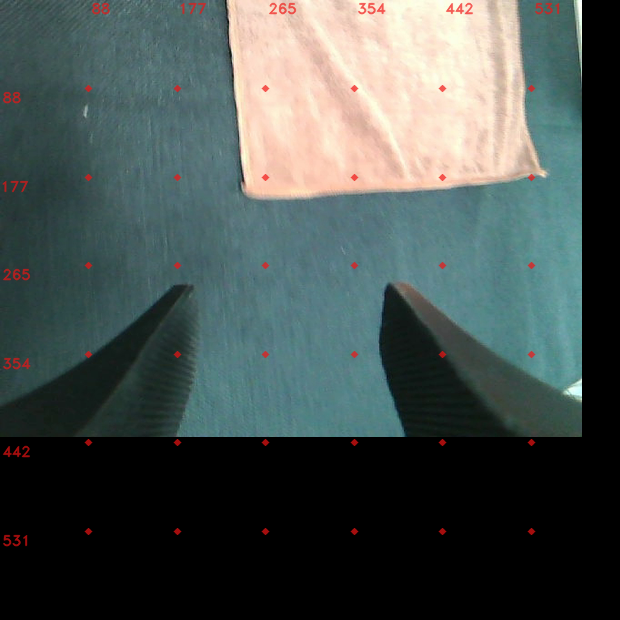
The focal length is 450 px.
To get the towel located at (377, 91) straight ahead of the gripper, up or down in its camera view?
up
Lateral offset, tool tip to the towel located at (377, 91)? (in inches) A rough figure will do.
right: 3 in
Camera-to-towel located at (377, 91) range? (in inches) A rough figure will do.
~13 in
